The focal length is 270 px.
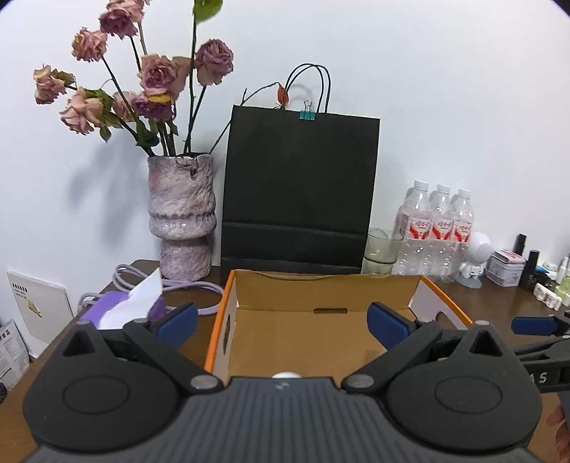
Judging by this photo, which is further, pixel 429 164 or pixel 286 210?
pixel 429 164

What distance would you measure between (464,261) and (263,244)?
49.6cm

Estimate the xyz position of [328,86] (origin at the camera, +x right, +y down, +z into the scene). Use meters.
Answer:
(0.091, -0.306, 0.468)

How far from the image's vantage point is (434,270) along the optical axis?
0.550 meters

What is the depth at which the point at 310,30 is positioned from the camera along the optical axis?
0.425m

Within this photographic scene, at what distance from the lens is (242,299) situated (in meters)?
0.415

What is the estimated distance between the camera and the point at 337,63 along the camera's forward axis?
451mm

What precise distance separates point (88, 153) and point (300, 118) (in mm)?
519

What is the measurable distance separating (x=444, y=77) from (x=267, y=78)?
0.407 meters

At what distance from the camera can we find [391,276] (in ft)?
1.354

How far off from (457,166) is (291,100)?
0.409m

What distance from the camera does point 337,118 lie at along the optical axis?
1.307 feet

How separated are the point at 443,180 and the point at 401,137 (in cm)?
14.7

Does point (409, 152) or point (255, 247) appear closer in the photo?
point (255, 247)

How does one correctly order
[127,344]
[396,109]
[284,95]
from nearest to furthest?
1. [127,344]
2. [284,95]
3. [396,109]

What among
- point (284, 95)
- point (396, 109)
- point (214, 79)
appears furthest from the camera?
point (396, 109)

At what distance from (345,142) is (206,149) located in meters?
0.278

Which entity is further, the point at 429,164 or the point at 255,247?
the point at 429,164

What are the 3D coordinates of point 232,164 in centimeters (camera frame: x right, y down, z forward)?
(-8.2, -12.2, 41.7)

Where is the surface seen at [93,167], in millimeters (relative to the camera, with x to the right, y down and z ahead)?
(-465, -178, 518)

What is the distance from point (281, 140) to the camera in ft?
1.360

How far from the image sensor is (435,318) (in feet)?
1.180

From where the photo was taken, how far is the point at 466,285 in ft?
1.753
